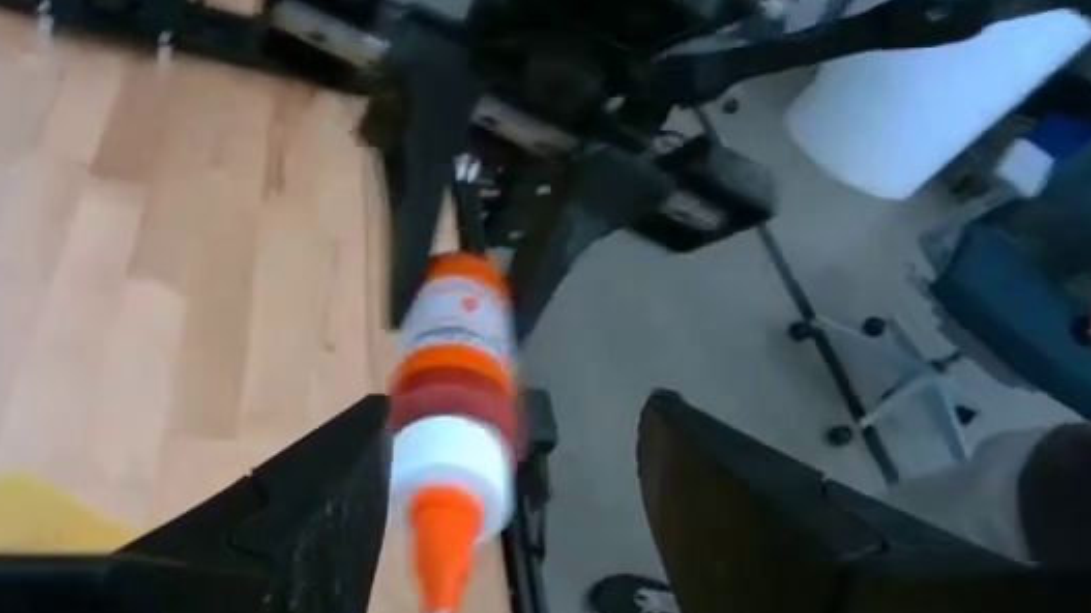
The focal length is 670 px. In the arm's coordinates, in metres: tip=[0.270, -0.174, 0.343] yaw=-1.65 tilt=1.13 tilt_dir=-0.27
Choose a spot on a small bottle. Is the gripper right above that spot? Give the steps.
Small bottle: at (454, 417)
Going straight down, the gripper lands at: (448, 513)
Offset right in the image ~ 0.001 m
Offset up in the image ~ 0.023 m
Image right, in the arm's axes = (cos(yaw), sin(yaw)) = (cos(-1.65), sin(-1.65)) = (-0.079, -0.997)
Image up, in the arm's axes = (-sin(yaw), cos(yaw)) = (0.997, -0.079)
Move = offset right * image right + offset up * image up = 0.001 * (-0.079, -0.997) + 0.023 * (0.997, -0.079) = (0.023, -0.003) m
Target = tip + move = (0.270, -0.174) + (0.023, -0.003) = (0.293, -0.177) m
Distance to move = sqrt(0.023**2 + (-0.003)**2) = 0.023 m
Lined up (within 0.02 m)? 0.023 >= 0.02, so no
